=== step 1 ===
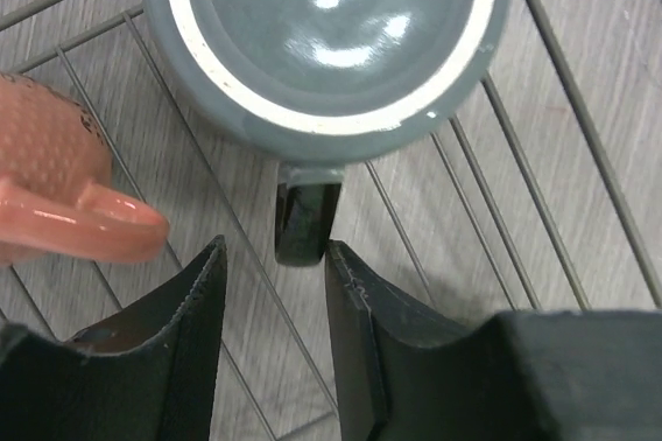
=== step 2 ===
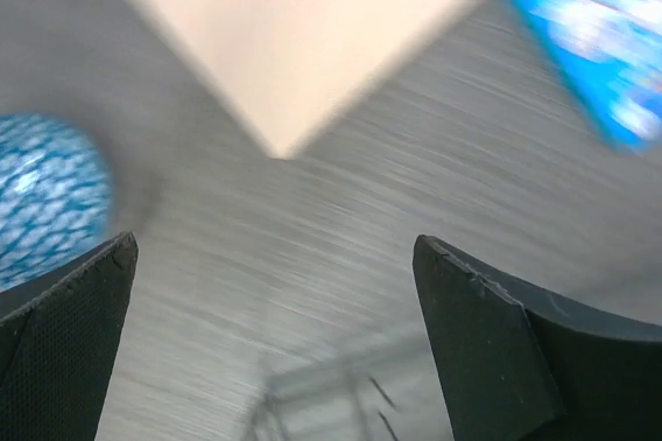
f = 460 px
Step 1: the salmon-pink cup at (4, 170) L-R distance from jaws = 7cm left.
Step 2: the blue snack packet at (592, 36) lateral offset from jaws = 25cm right.
